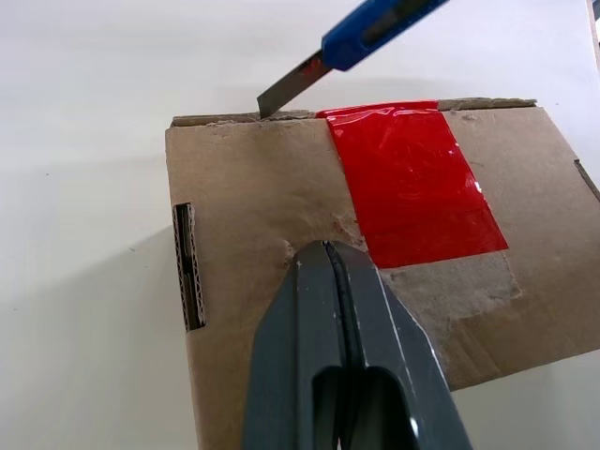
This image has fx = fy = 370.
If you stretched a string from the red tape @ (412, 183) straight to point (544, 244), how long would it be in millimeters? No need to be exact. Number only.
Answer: 45
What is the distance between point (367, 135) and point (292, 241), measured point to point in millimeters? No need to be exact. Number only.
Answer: 48
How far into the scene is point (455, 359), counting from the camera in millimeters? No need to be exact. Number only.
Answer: 95
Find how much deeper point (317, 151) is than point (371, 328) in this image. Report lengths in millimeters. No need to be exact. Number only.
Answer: 57
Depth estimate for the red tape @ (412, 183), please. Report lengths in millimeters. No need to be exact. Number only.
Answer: 119
